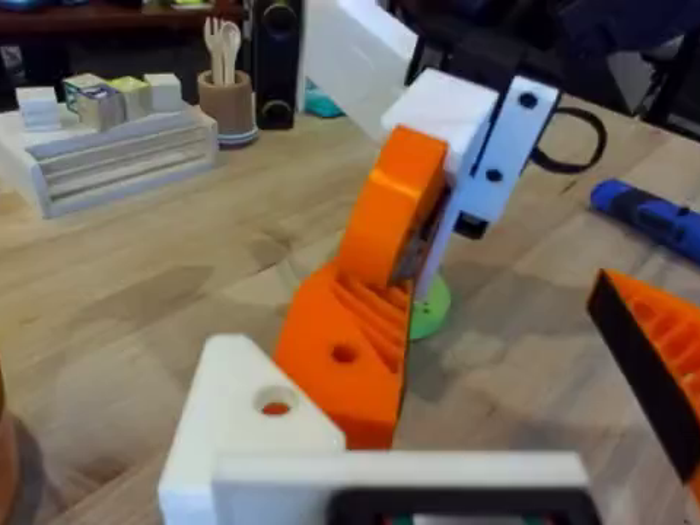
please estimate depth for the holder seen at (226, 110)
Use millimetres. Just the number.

583

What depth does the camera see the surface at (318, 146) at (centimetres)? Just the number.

64.4

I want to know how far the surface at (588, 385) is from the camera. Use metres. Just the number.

0.390

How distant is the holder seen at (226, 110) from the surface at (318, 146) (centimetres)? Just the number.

11.8

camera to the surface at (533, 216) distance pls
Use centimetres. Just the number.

57.8

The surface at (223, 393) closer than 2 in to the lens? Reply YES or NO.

NO

